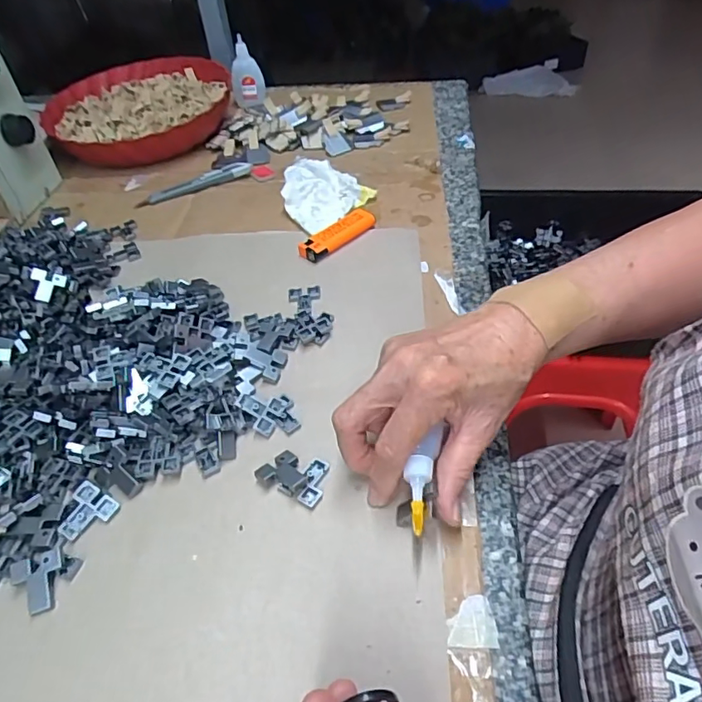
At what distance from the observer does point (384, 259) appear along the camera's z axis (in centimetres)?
47.6

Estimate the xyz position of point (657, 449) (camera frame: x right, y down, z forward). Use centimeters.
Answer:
(12.8, 4.1, 22.1)

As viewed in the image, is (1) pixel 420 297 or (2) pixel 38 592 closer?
(2) pixel 38 592

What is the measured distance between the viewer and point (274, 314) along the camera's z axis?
17.04 inches

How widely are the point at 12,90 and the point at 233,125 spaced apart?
23.5 centimetres

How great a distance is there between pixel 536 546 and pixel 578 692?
0.096 metres

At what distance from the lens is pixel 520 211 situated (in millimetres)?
850

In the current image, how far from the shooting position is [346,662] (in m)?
0.257

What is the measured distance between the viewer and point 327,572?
0.950 feet

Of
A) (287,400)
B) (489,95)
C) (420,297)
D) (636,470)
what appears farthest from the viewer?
(489,95)

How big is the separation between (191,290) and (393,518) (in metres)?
0.251

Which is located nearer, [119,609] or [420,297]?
[119,609]

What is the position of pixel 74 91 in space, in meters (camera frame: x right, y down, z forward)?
(-0.373, -0.349, 0.711)

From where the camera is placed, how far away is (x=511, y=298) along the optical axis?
1.080ft

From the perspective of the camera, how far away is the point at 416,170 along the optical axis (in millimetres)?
583

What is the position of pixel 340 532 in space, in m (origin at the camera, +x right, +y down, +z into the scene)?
(-0.006, 0.105, 0.305)

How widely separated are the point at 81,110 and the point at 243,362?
52.3 cm

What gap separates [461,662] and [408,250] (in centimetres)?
33.4

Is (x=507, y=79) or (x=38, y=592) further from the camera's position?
(x=507, y=79)

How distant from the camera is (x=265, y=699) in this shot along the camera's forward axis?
0.812 ft

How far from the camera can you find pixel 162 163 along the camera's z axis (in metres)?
0.641

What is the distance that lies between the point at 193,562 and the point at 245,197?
39.5cm

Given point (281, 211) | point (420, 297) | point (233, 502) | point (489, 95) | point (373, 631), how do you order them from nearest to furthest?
point (373, 631)
point (233, 502)
point (420, 297)
point (281, 211)
point (489, 95)
